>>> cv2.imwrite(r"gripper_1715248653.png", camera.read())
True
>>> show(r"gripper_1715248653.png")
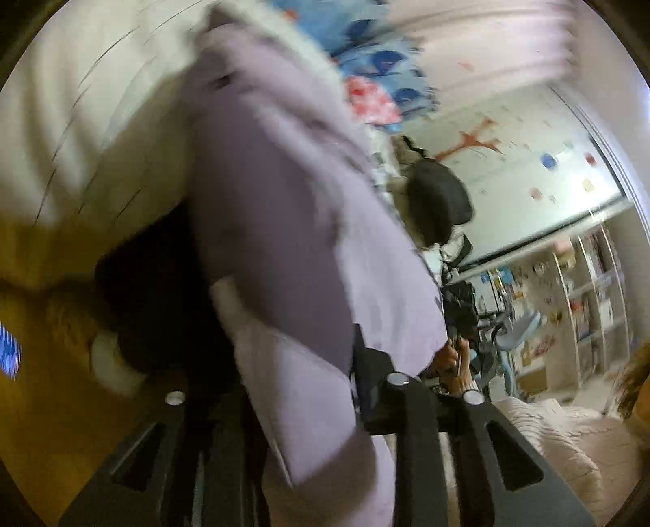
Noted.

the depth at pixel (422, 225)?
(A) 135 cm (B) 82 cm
B

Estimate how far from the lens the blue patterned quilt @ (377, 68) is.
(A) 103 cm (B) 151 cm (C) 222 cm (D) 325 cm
A

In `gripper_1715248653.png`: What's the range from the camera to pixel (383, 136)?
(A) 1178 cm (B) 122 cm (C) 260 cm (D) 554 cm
B

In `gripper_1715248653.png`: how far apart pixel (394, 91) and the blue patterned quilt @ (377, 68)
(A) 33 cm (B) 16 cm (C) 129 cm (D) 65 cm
A

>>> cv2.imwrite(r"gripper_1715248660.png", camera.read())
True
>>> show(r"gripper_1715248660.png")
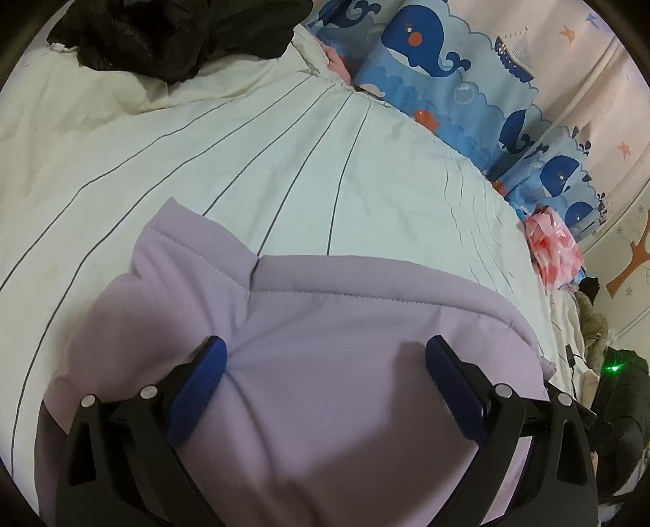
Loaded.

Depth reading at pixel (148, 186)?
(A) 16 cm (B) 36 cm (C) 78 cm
A

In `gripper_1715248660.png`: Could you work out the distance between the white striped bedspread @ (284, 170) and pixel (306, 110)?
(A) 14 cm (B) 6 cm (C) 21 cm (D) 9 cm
C

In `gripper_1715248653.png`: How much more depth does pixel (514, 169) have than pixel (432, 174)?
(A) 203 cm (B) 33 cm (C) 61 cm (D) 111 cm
C

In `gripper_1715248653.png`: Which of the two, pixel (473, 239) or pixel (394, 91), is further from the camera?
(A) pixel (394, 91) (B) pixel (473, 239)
B

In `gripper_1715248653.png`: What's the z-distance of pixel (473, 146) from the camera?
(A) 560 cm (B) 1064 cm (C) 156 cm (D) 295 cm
C

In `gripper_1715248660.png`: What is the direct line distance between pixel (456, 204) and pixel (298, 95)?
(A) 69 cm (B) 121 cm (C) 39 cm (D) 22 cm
C

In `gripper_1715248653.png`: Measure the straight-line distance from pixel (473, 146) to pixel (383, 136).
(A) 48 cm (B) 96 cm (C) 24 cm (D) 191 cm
B

